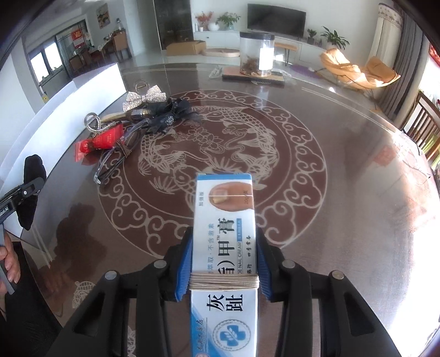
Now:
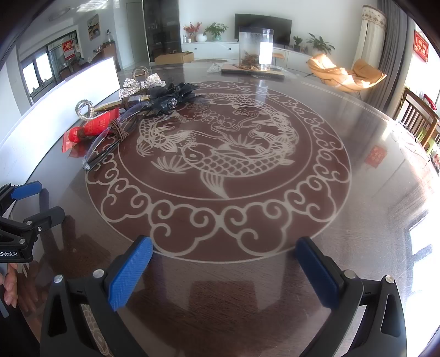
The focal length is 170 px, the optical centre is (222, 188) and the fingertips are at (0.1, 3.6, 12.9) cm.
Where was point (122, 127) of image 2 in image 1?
[126, 142]
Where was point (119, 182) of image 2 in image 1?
[124, 197]
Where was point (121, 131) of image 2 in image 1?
[125, 150]
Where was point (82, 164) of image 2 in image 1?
[94, 178]
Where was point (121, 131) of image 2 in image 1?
[125, 149]
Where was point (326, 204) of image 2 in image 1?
[287, 228]
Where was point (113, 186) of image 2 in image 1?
[120, 200]
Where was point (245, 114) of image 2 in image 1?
[233, 132]
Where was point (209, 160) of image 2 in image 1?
[193, 182]
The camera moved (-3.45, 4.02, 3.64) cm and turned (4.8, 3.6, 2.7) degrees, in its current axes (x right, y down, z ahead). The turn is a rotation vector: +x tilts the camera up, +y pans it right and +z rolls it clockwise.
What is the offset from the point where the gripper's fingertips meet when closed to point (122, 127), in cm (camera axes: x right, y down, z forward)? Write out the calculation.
Same point in image 1: (126, 142)
Lens distortion: too large to triangulate
Depth: about 21.3 cm
Right of the camera: about -15.3 cm
Down from the camera: about -9.4 cm
From the fingertips = (right, down, depth) - fingertips = (-15.3, -9.4, 21.3) - (0.1, 3.6, 12.9) = (-15.4, -13.0, 8.4) cm
Between the fingers? no
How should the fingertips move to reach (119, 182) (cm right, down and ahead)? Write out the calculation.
Same point in image 1: (124, 197)
Lens distortion: too large to triangulate
Depth: about 15.1 cm
Right of the camera: about -10.6 cm
Down from the camera: about -0.7 cm
From the fingertips = (right, down, depth) - fingertips = (-10.6, -0.7, 15.1) - (0.1, 3.6, 12.9) = (-10.7, -4.3, 2.2) cm
Between the fingers? no
